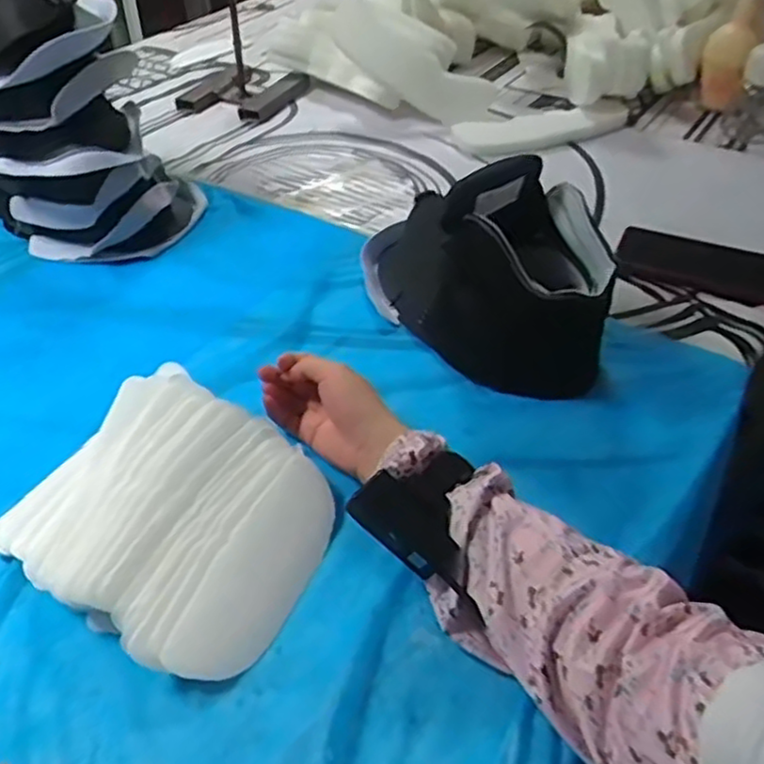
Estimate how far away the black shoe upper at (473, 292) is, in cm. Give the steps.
Endpoints: (364, 276), (616, 276)
True span ≈ 23.5 cm
Span in pixels = 616 - 364 = 252 px
Focal length ≈ 710 px
Distance = focal length * true span / span in pixels = 710 * 23.5 / 252 = 66.2 cm
